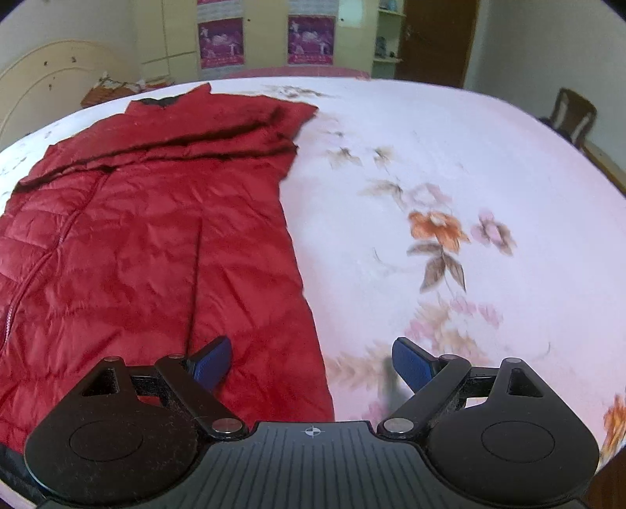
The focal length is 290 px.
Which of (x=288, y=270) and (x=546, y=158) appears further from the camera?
(x=546, y=158)

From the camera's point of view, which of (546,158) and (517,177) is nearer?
(517,177)

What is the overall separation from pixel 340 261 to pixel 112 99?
201.1 centimetres

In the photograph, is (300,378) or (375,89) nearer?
(300,378)

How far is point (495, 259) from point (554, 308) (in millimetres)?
71

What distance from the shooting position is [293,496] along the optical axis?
39 mm

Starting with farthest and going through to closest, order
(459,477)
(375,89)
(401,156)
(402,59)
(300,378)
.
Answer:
(402,59), (375,89), (401,156), (300,378), (459,477)

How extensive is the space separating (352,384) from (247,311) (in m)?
0.073

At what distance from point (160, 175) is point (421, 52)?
3.135 metres

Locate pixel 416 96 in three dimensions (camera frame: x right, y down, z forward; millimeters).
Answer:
(226, -387, 531)

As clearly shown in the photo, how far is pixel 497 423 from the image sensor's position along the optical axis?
52 millimetres

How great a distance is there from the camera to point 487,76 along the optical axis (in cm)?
211.7

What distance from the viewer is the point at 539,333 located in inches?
6.63

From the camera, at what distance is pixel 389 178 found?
280mm

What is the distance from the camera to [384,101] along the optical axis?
1.593 feet

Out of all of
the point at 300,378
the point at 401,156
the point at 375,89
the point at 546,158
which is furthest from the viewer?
the point at 375,89

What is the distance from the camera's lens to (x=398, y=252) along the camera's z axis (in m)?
0.215

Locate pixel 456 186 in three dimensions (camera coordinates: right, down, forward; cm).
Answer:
(15.3, -9.3, 27.7)

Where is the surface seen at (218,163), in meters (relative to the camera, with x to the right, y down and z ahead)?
(-0.100, -0.114, 0.280)

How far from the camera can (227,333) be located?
0.504 ft

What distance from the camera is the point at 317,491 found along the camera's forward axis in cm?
4.1

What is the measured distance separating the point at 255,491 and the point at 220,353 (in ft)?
0.259

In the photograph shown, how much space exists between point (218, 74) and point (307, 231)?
2514 millimetres
